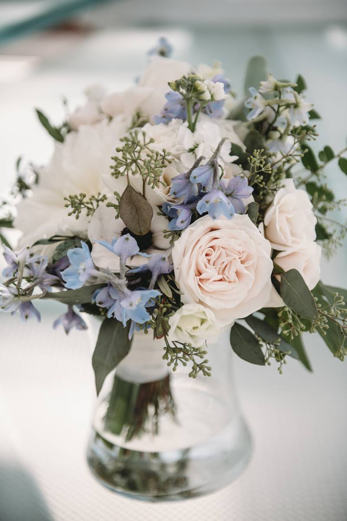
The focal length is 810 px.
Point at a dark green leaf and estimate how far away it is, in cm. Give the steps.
Pixel: (109, 349)
Opposite edges: (97, 393), (118, 321)
Apparent span = √((118 - 97)² + (393 - 321)²) = 75 px
Real span ≈ 5.7 cm
Distance from the camera = focal length × real span / apparent span = 810 × 5.7 / 75 = 61.6 cm
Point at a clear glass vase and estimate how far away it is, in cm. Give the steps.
Pixel: (168, 425)
Opposite edges: (88, 459), (235, 397)
Apparent span = √((235 - 88)² + (459 - 397)²) = 160 px
Real span ≈ 14.3 cm
Distance from the camera = focal length × real span / apparent span = 810 × 14.3 / 160 = 72.4 cm
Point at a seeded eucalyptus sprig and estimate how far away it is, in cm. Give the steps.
Pixel: (83, 204)
Opposite edges: (65, 207), (106, 199)
Apparent span = √((106 - 65)² + (207 - 199)²) = 42 px
Real span ≈ 3.1 cm
Distance from the camera = focal length × real span / apparent span = 810 × 3.1 / 42 = 59.8 cm
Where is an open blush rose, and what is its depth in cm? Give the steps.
Pixel: (224, 267)
Opposite edges: (197, 221), (251, 312)
Apparent span = √((251 - 197)² + (312 - 221)²) = 106 px
Real span ≈ 7.5 cm
Distance from the camera = focal length × real span / apparent span = 810 × 7.5 / 106 = 57.3 cm
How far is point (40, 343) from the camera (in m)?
0.918
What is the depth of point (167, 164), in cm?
58.6
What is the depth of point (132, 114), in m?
0.674
